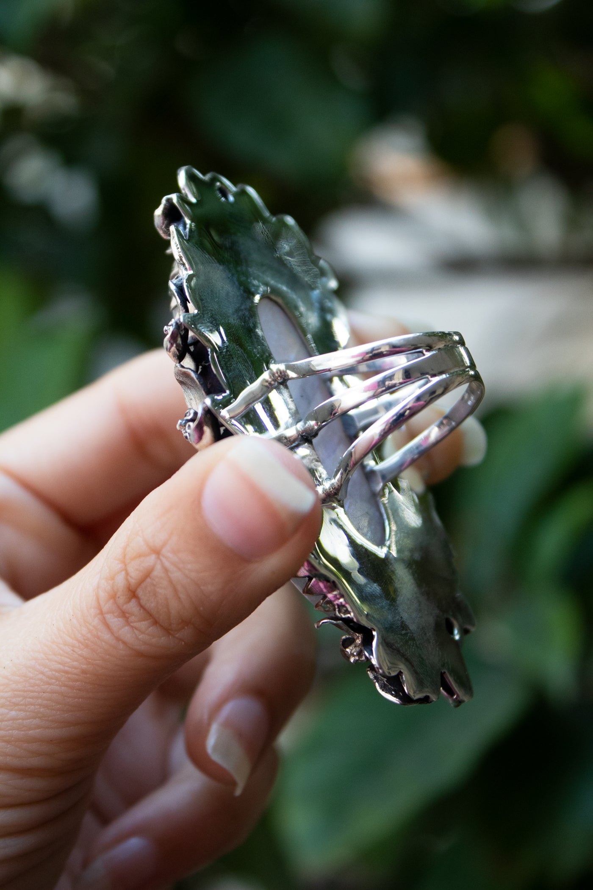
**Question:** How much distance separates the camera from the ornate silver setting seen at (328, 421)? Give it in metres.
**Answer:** 0.115 m

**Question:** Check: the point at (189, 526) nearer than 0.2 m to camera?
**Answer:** Yes

